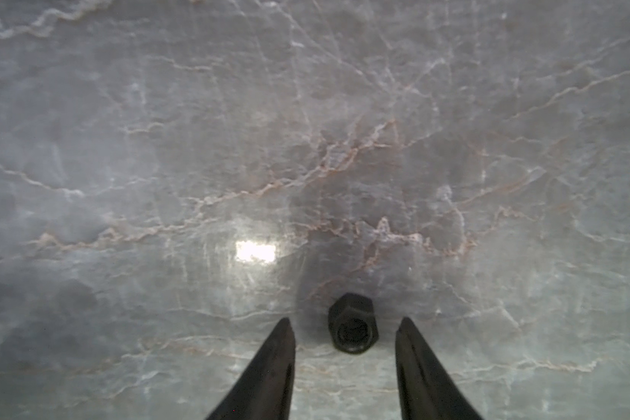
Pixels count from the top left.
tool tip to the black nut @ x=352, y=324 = 0.005 meters
